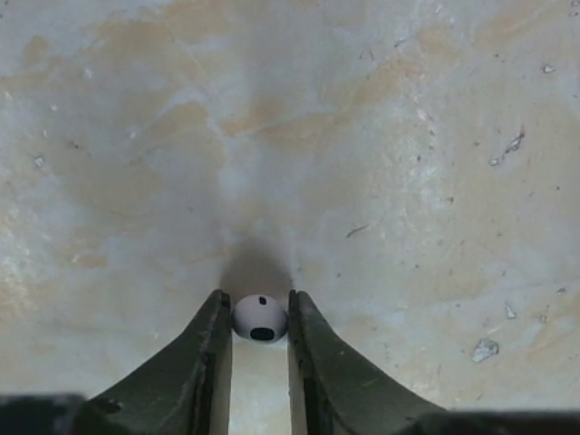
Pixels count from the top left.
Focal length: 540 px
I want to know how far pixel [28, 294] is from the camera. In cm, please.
14.1 centimetres
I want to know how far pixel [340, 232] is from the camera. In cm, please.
14.8 centimetres
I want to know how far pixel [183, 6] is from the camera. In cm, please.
12.1 centimetres
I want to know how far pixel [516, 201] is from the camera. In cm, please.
15.2 centimetres
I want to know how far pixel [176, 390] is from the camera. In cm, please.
8.0 centimetres
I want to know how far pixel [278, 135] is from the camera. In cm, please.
13.5 centimetres
